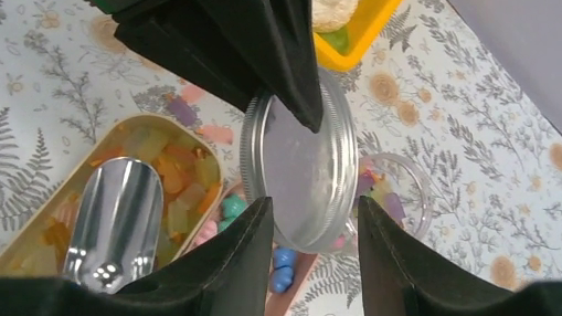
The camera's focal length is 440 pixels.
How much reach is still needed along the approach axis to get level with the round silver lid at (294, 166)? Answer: 1.7in ahead.
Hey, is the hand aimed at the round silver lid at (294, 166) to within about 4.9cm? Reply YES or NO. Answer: YES
